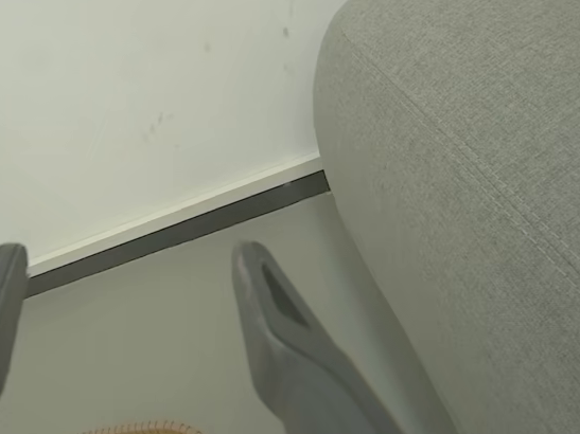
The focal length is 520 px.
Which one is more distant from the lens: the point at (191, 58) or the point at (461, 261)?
point at (191, 58)
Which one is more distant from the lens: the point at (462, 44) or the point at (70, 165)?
point at (70, 165)
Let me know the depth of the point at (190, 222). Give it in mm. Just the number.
790
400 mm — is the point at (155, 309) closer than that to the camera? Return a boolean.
False
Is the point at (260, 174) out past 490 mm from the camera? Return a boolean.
True
